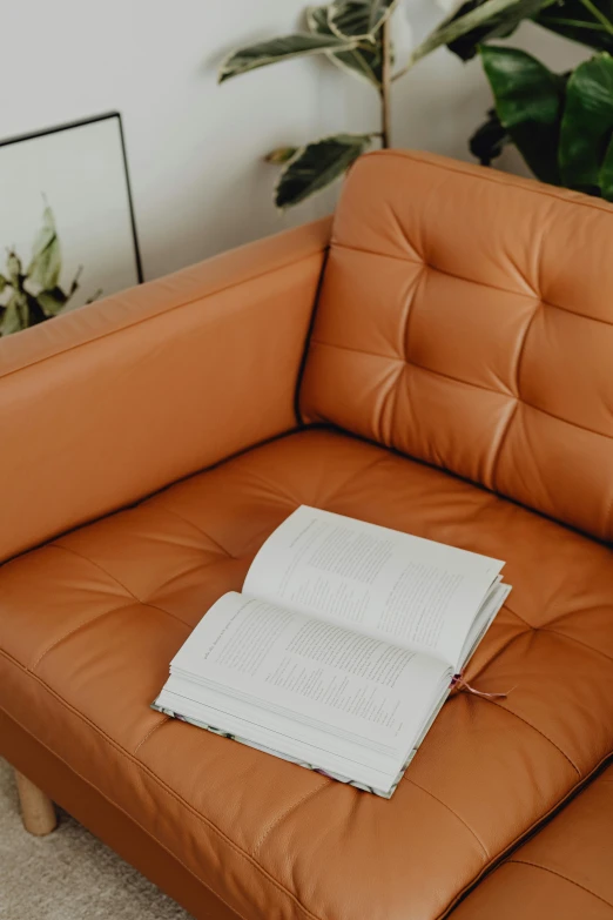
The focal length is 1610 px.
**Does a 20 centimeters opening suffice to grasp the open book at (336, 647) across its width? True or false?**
False.

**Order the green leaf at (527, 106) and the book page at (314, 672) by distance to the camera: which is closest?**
The book page, I think.

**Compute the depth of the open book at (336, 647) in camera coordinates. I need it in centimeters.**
147 centimeters or so.

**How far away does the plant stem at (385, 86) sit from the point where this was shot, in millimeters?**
That's 2075 millimeters.

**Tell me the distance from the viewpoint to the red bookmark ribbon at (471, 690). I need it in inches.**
58 inches from the camera.

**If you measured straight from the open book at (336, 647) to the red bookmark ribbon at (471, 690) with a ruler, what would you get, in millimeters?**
131 millimeters

